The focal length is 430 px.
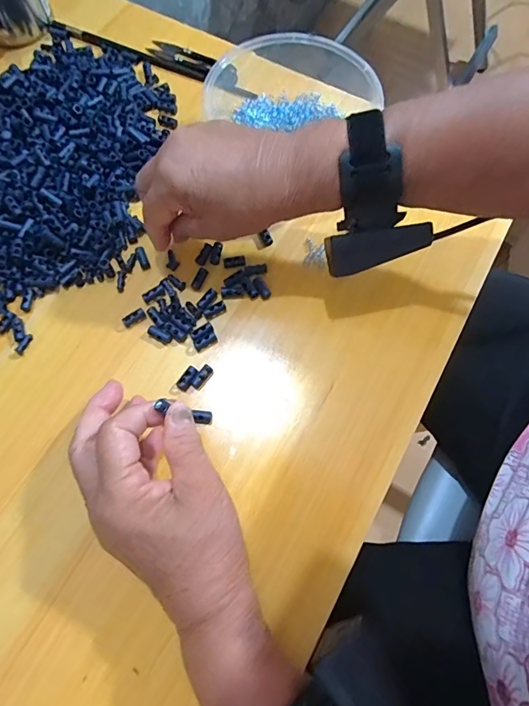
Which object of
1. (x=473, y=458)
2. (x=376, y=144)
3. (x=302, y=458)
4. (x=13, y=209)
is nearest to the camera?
(x=376, y=144)

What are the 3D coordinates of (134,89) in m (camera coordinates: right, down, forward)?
(-0.125, -0.255, 0.417)

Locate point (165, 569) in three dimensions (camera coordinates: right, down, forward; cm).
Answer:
(-5.3, 11.5, 23.0)

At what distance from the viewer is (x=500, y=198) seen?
261 mm

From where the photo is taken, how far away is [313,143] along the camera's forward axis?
27.0 cm

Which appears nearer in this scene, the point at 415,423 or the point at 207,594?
the point at 207,594

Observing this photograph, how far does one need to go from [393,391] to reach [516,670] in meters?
0.176

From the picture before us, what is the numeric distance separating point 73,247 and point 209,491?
234mm

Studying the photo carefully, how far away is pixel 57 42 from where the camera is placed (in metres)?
0.440

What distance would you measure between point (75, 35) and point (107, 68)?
2.76 inches

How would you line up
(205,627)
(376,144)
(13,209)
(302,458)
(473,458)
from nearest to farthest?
1. (205,627)
2. (376,144)
3. (302,458)
4. (13,209)
5. (473,458)

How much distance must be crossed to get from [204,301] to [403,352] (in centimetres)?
15.8

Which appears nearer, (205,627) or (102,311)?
(205,627)

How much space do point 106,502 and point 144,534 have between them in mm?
27

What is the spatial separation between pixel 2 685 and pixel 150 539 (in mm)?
156

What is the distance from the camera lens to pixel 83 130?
38.1 centimetres

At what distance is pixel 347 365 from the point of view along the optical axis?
33.1cm

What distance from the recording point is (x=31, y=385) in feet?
1.085

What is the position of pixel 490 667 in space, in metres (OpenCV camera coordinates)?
(0.136, 0.190, 0.260)

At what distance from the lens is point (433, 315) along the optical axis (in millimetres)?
340

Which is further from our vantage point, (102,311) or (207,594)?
(102,311)

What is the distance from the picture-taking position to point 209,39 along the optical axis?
1.451ft

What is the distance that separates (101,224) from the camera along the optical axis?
1.180 feet
